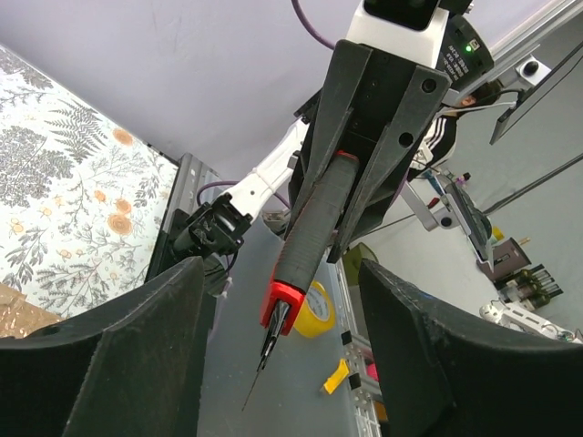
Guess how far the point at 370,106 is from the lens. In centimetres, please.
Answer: 22.7cm, roughly.
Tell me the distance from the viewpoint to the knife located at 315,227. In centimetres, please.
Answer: Estimated at 15.5cm.
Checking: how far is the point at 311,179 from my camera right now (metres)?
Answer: Maybe 0.195m.
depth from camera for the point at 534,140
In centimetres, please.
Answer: About 279.9cm.
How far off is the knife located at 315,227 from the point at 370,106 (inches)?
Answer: About 4.4in, straight-line.
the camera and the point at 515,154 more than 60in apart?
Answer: Yes
